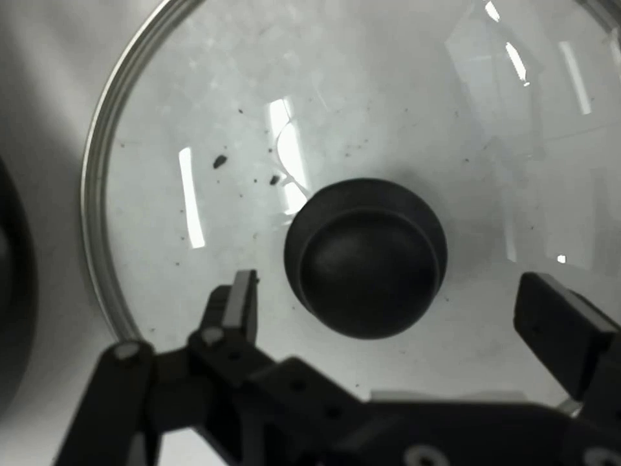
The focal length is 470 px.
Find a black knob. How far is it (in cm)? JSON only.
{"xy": [365, 248], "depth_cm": 16.7}
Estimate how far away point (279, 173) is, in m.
0.212
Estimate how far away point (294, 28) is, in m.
0.196
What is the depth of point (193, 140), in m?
0.213
